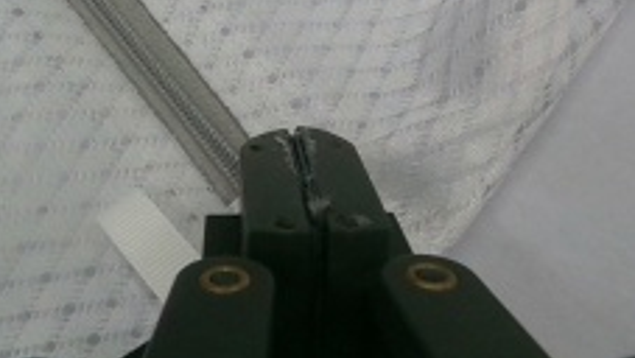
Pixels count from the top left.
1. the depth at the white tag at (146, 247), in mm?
93 mm
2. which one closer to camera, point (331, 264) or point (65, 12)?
Point (331, 264)
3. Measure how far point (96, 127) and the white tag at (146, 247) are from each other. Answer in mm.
38 mm
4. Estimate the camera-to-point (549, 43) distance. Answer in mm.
121 mm
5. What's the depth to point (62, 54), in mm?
125 mm
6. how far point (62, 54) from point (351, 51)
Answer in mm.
61 mm
